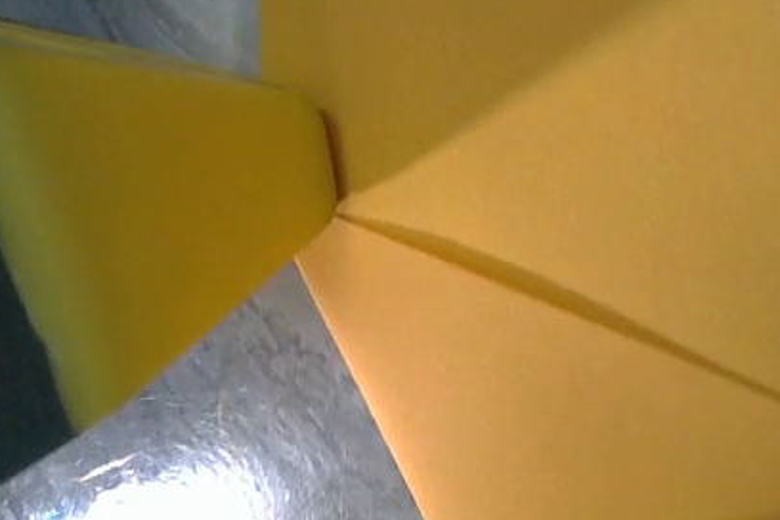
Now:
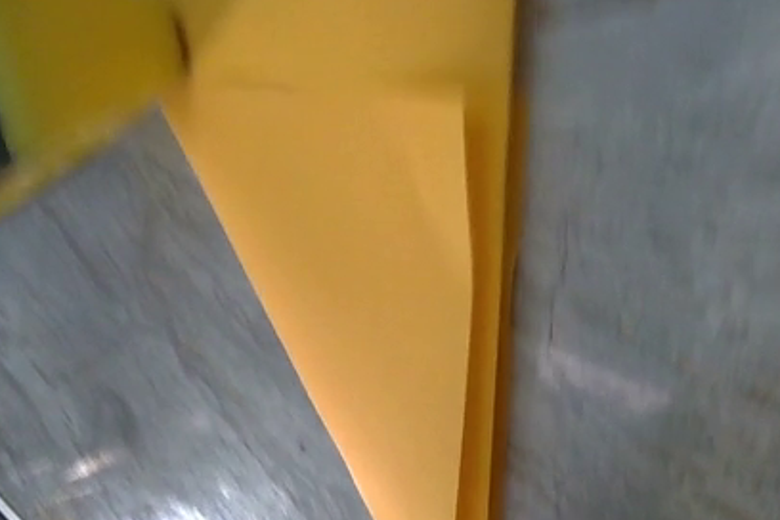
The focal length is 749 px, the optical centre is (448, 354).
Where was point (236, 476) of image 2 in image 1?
out of view
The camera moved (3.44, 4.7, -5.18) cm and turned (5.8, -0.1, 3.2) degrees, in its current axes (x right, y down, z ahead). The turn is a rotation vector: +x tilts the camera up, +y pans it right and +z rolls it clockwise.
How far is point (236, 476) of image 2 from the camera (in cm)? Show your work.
In image 1: out of view, so can't triangulate
Depth by eye ≈ 17.4 cm
